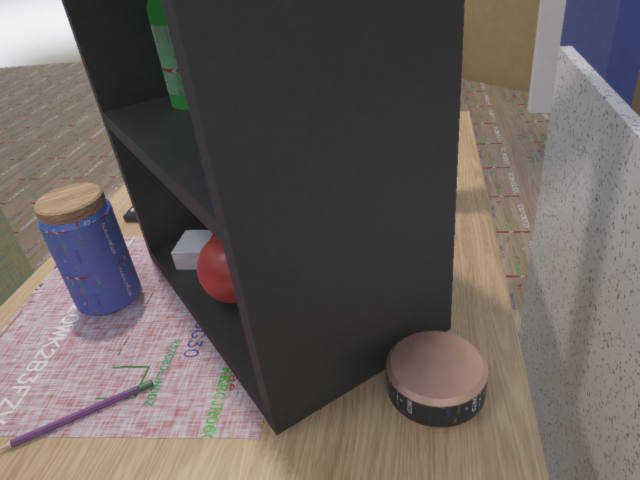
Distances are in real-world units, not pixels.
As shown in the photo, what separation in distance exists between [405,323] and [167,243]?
0.35 metres

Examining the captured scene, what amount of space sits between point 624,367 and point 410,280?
369 mm

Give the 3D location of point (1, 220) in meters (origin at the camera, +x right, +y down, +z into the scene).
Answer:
(-1.035, -0.063, 1.686)

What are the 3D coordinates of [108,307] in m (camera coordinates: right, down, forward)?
(-0.239, 0.076, 0.587)

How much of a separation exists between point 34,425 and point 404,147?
0.41 m

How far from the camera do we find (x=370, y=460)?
40.9 cm

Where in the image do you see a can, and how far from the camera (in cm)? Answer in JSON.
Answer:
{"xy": [437, 379], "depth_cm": 42.5}

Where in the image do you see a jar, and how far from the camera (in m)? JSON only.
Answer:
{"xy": [88, 248], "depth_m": 0.545}

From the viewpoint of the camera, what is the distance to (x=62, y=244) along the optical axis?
0.54m

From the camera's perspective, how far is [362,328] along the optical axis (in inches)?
17.38

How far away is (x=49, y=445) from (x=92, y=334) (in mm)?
141

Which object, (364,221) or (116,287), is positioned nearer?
(364,221)

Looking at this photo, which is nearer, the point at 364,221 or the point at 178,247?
the point at 364,221

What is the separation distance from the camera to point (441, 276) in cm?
47.4

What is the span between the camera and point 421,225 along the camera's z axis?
0.43 meters

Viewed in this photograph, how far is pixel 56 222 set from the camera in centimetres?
52.5

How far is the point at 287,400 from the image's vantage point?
1.397 ft

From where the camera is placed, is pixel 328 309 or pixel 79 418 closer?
pixel 328 309

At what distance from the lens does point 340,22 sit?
1.014 feet
